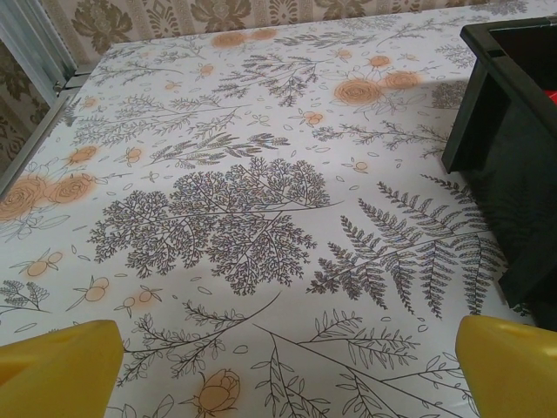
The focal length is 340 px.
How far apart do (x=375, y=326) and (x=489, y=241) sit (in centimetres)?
8.3

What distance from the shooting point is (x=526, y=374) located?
0.222 feet

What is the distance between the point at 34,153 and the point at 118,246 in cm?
17.2

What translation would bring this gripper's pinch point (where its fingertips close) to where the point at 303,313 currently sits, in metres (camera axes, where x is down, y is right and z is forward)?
(0.018, 0.009, 0.078)

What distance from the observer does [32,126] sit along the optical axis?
391 mm

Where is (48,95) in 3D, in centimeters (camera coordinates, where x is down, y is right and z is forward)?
(-13.7, -27.9, 40.2)

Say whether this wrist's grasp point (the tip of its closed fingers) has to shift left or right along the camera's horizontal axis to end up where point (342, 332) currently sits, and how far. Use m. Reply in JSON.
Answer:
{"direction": "right", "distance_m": 0.028}

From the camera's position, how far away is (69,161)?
27.1cm

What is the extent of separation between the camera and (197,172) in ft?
0.809

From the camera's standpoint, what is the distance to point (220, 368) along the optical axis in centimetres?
15.8

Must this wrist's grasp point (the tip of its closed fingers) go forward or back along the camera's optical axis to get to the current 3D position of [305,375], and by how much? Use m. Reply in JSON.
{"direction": "forward", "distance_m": 0.058}

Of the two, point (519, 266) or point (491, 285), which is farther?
point (491, 285)

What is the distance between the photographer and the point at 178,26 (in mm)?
401

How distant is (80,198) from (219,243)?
11.8 centimetres

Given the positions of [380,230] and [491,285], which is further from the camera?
[380,230]

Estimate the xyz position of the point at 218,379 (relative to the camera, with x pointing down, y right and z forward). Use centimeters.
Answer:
(7.8, -2.9, 15.5)

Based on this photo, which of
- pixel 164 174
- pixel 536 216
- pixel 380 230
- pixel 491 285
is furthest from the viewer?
pixel 164 174

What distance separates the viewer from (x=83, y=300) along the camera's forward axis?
18.9cm

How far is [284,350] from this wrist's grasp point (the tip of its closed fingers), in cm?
7.4

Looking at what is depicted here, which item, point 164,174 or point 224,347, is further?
point 164,174

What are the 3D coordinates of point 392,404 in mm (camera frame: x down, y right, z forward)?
(82, 47, 141)

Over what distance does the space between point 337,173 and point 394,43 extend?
0.198 meters

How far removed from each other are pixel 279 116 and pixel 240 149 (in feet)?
0.158

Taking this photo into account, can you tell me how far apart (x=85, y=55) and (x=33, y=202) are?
26.6cm

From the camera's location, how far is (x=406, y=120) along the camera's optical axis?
0.854ft

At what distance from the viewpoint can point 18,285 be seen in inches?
7.83

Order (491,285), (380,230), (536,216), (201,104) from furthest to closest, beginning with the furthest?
(201,104) > (380,230) > (491,285) > (536,216)
